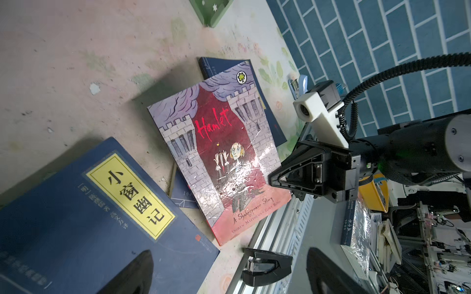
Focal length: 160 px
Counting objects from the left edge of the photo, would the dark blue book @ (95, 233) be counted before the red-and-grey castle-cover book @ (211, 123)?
yes
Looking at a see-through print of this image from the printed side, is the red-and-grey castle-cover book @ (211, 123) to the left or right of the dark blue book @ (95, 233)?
right
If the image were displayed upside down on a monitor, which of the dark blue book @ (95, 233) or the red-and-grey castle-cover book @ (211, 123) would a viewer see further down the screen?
the red-and-grey castle-cover book
